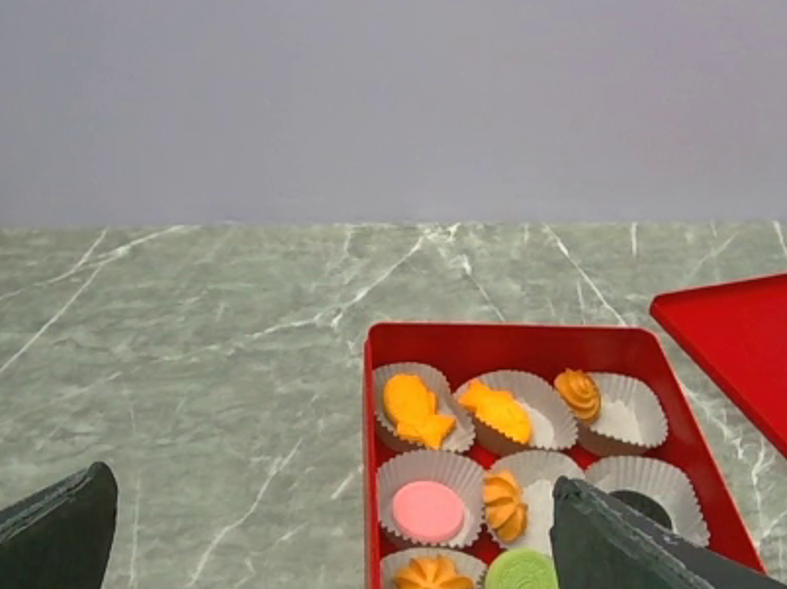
Q1. Which edge of the pink cookie located at (x=427, y=507), right or left as the camera sees it, should a person grab to hold it at the end nearest the gripper?
A1. Left

Q2. Should a hand pushing the pink cookie located at (x=427, y=507) toward the gripper rest on its right side, camera's view?
A2. Yes

